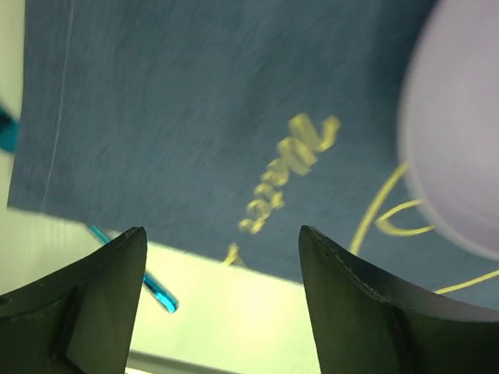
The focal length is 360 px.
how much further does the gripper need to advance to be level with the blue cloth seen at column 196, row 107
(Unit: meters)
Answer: Roughly 0.07 m ahead of the tips.
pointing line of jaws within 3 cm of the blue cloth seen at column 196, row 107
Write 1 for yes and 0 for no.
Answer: 1
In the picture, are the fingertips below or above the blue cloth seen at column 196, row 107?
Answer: The fingertips appear below the blue cloth seen at column 196, row 107 in the picture.
